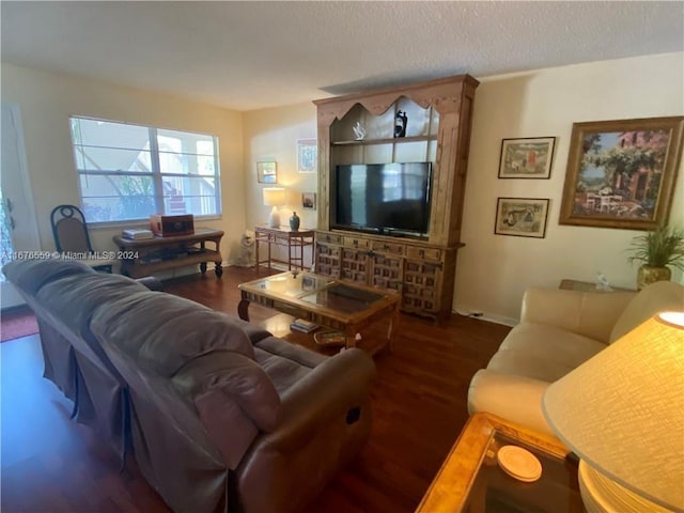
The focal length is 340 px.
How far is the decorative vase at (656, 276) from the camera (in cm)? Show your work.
Endpoints: (636, 280), (671, 269)
True span ~ 25.7 cm
Span in pixels = sqrt((671 - 636)**2 + (280 - 269)**2) = 37 px
Depth = focal length * true span / span in pixels = 340 * 25.7 / 37 = 236.2 cm
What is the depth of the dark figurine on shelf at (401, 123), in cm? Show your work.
Endpoints: (400, 109), (399, 137)
True span ~ 29.2 cm
Span in pixels = sqrt((400 - 399)**2 + (137 - 109)**2) = 28 px
Depth = focal length * true span / span in pixels = 340 * 29.2 / 28 = 354.6 cm
